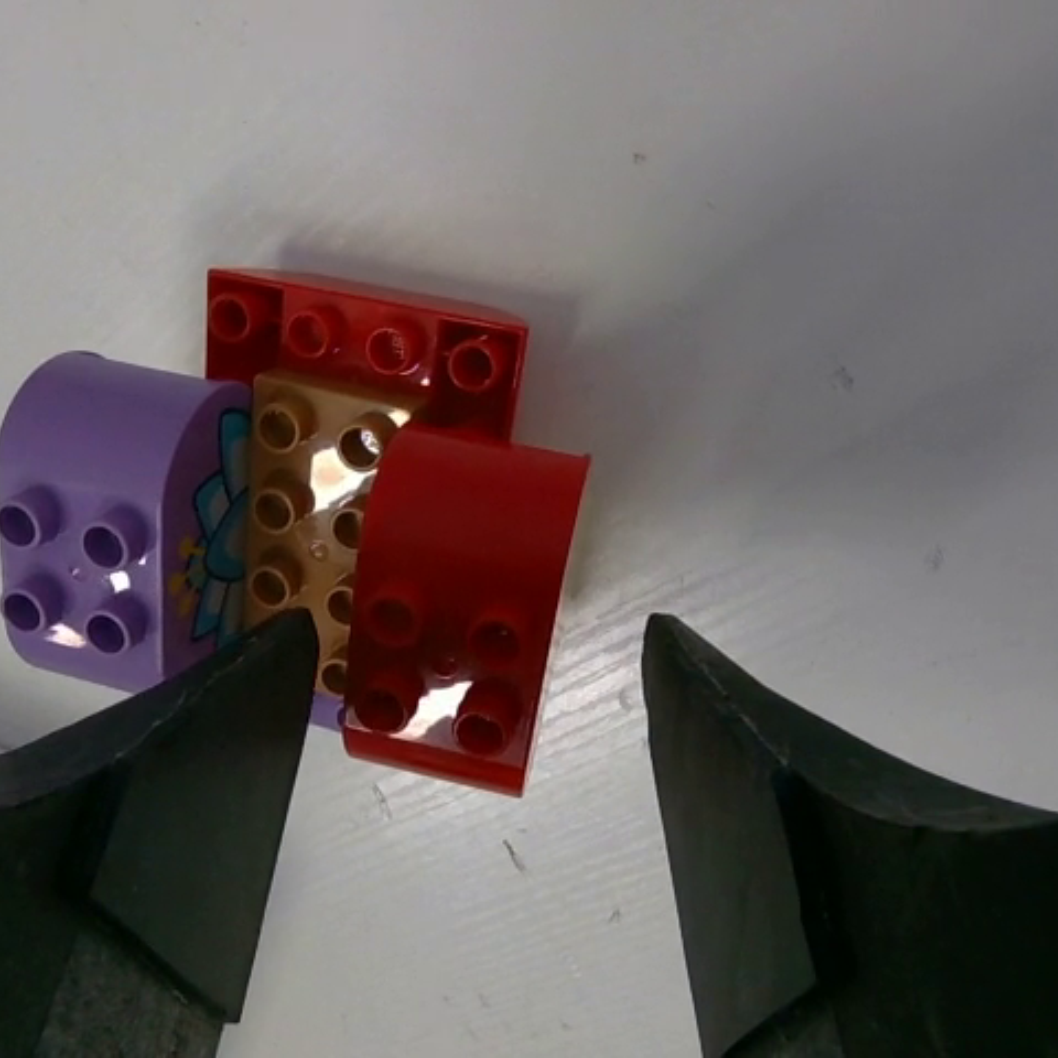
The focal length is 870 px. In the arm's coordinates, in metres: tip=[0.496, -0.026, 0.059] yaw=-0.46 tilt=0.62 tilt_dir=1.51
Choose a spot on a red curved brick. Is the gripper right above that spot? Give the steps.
Red curved brick: at (459, 596)
Where the gripper would land: (476, 632)
Gap right in the picture ≈ 0.002 m
Gap up in the picture ≈ 0.012 m
Picture right, in the arm's axes = (cos(yaw), sin(yaw)) = (cos(-0.46), sin(-0.46)) = (0.896, -0.444)
Picture up, in the arm's axes = (-sin(yaw), cos(yaw)) = (0.444, 0.896)
Move = gap right * picture right + gap up * picture up = 0.002 * (0.896, -0.444) + 0.012 * (0.444, 0.896) = (0.007, 0.010) m
New position = tip + move = (0.496, -0.026) + (0.007, 0.010) = (0.503, -0.016) m
Distance to move = sqrt(0.007^2 + 0.010^2) = 0.012 m
Lined up (within 0.02 m)? 0.012 < 0.02, so yes
